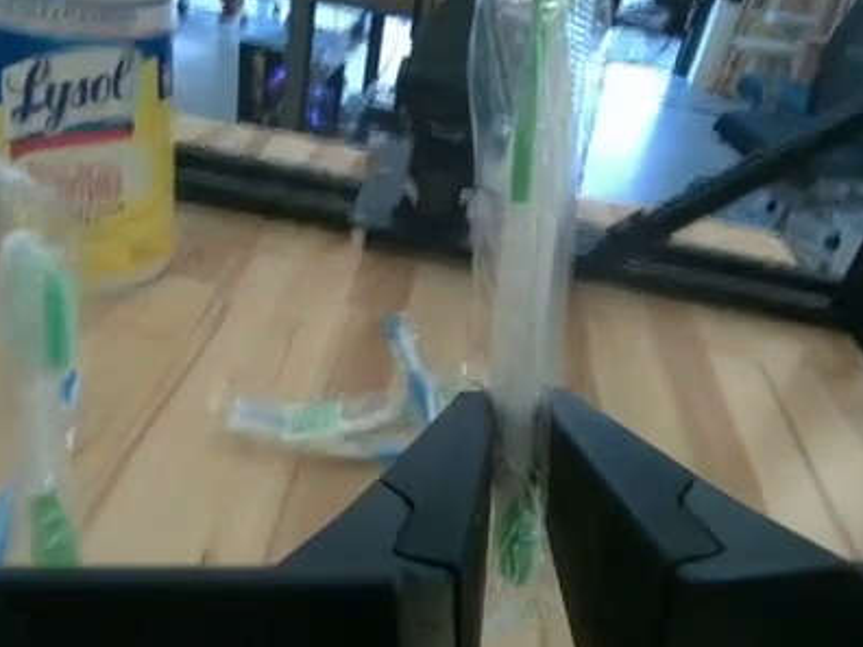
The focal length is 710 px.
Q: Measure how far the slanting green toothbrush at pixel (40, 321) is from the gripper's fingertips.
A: 0.106 m.
